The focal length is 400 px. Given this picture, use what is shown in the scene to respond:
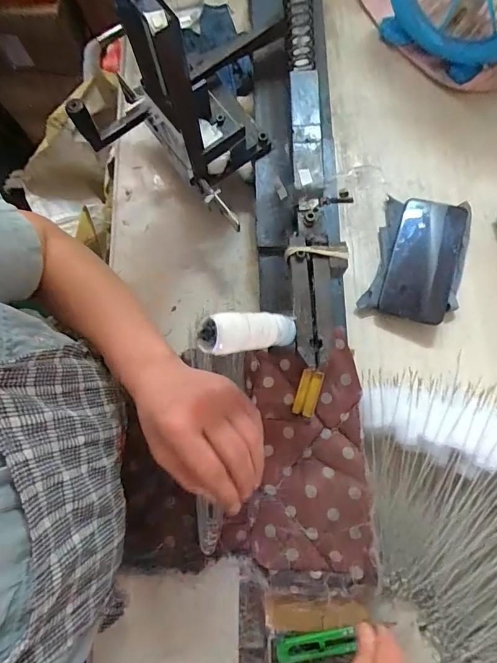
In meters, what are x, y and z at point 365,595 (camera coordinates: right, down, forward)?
(0.115, 0.258, 0.389)

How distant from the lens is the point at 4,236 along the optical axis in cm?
30.7

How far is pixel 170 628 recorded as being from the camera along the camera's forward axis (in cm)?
43.0

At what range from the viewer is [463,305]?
1.665ft

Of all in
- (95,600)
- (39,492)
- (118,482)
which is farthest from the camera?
(118,482)

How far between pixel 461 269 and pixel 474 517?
0.288m

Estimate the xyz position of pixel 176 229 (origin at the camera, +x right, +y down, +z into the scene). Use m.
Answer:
(-0.100, -0.141, 0.551)

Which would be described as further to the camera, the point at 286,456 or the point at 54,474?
the point at 286,456

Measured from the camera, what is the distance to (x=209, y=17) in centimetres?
62.0

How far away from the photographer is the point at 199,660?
1.409 feet

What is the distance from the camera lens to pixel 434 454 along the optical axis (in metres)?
0.413

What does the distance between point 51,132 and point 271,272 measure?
0.439m

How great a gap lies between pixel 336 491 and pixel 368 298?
23.3cm

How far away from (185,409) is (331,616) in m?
0.277

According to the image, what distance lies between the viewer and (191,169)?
1.453 feet

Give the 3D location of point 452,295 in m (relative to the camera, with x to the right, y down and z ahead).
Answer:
(0.252, -0.045, 0.492)

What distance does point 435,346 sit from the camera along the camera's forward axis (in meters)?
0.498

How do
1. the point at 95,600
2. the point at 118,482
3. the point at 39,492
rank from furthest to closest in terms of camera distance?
the point at 118,482
the point at 95,600
the point at 39,492

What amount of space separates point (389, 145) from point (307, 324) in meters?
0.356

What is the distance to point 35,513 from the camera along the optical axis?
0.807 ft

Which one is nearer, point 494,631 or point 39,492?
point 39,492

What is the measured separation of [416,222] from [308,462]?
33.3 cm

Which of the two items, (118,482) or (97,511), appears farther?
(118,482)
